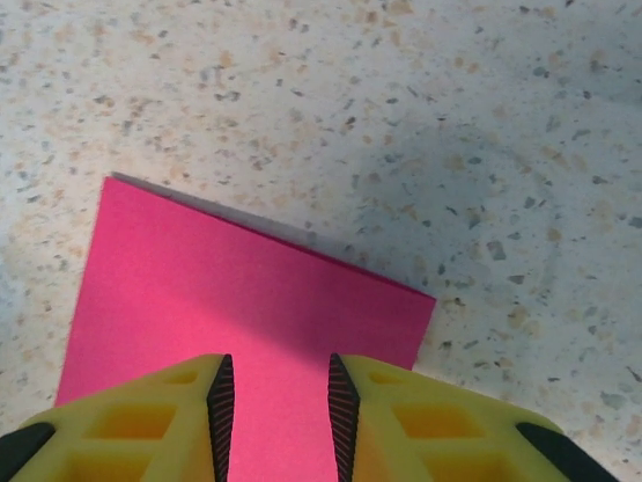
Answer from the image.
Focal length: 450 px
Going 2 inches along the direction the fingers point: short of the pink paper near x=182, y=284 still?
nope

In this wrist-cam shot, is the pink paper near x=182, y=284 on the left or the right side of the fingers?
left

